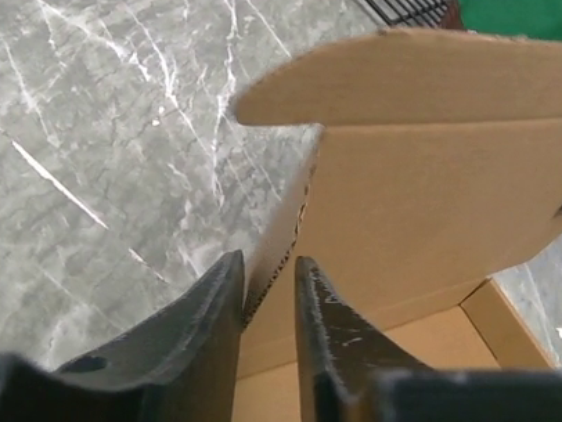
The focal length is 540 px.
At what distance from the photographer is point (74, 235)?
0.837 ft

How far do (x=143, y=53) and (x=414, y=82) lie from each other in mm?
247

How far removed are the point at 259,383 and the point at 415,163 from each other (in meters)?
0.14

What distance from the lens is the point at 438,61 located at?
0.393 feet

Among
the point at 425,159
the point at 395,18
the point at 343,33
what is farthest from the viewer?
the point at 395,18

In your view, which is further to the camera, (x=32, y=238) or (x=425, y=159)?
(x=32, y=238)

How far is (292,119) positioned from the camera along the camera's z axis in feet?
0.38

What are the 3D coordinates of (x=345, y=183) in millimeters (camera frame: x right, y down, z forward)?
(18, -8, 149)

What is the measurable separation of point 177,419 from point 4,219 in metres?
0.22

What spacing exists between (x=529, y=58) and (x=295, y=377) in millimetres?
185

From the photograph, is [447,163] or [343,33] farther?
[343,33]

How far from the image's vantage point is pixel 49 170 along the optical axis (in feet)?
0.87

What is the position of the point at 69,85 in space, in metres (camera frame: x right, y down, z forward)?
(-0.115, -0.069, 0.296)

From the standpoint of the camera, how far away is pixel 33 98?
0.28 metres

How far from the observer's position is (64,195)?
10.33 inches

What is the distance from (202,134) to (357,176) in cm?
18.7

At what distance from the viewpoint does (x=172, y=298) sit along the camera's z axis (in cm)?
26.1

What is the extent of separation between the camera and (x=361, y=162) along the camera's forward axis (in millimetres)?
143

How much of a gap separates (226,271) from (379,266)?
10.1 cm

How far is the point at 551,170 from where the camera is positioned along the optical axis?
21.5 cm

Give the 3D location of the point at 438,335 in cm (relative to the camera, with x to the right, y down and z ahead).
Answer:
(9.2, 7.3, 31.6)

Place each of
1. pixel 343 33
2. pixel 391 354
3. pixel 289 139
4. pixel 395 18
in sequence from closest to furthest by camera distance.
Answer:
pixel 391 354, pixel 289 139, pixel 343 33, pixel 395 18

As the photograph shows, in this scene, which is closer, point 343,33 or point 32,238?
point 32,238
